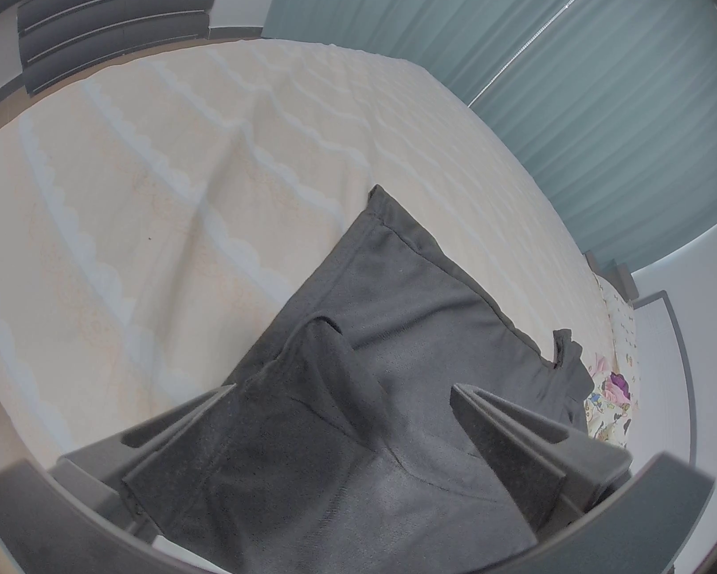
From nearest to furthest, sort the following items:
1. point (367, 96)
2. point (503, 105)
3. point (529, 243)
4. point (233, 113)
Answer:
point (233, 113) → point (367, 96) → point (529, 243) → point (503, 105)

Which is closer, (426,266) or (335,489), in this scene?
(335,489)

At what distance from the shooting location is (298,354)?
119 mm

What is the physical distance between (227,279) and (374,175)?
0.183 meters

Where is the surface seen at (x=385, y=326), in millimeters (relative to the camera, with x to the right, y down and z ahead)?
(18, 27, 152)

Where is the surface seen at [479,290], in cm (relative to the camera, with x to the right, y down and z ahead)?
(12.4, 0.4, 22.2)

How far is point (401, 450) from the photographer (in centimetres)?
12.3

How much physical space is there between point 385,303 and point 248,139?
177 mm

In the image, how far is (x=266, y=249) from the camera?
140 millimetres

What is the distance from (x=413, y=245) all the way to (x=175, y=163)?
0.204 meters

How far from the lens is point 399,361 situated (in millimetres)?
151

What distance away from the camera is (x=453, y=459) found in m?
0.137

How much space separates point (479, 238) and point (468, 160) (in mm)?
241

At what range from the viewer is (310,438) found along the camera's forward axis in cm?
10.6

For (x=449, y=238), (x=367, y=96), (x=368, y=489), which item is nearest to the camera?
(x=368, y=489)

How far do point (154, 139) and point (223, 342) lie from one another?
0.563 feet

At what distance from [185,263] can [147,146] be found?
116mm

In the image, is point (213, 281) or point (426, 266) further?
point (426, 266)

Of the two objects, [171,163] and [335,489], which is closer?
[335,489]

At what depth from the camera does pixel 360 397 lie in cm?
12.2

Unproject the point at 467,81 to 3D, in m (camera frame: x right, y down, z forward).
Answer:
(0.660, -1.183, 0.975)

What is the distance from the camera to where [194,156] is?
13.4cm

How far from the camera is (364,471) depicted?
0.111 meters
